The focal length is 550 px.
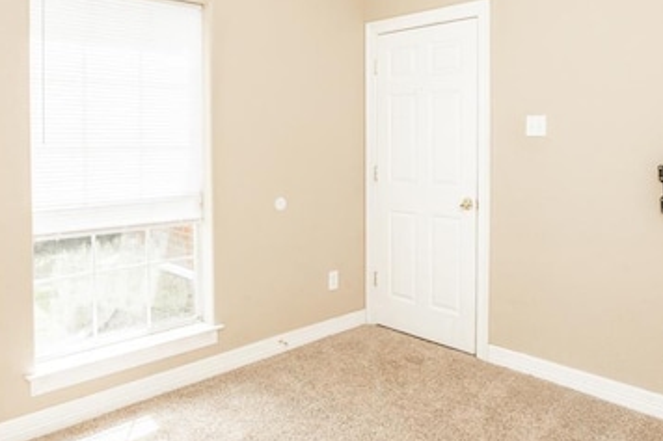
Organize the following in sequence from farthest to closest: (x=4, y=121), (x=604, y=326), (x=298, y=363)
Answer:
(x=298, y=363), (x=604, y=326), (x=4, y=121)

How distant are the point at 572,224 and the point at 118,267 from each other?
237 cm

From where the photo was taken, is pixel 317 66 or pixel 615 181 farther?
pixel 317 66

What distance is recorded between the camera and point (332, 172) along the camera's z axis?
372 centimetres

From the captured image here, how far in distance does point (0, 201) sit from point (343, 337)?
217 cm

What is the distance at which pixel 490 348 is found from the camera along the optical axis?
3.34 meters

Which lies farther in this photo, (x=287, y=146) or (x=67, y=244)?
(x=287, y=146)

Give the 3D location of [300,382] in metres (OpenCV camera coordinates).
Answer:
(-0.16, 0.86, 3.14)

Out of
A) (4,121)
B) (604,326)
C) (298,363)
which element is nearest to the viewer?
(4,121)

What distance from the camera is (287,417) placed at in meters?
2.77

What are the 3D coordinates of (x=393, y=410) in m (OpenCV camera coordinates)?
(0.31, 0.91, 2.81)

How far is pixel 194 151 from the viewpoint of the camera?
308 cm

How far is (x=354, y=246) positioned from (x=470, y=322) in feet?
3.14

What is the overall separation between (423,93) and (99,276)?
2.14 m

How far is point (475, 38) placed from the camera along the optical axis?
3.16 meters

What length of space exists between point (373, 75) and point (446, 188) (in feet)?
3.16

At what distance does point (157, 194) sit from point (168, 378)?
0.96 m

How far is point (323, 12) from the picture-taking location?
11.5 feet

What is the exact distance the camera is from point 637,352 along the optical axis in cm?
275

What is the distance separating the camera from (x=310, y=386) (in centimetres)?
310

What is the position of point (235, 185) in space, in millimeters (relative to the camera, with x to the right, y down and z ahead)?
(-544, -214, 3216)

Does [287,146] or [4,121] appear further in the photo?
[287,146]

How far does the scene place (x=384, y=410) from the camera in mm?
2810
